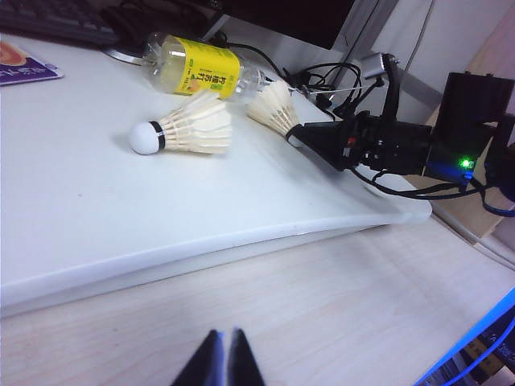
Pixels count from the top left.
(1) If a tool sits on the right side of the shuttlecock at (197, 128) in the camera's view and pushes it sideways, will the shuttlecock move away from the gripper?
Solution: yes
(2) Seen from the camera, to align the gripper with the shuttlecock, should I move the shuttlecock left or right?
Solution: right
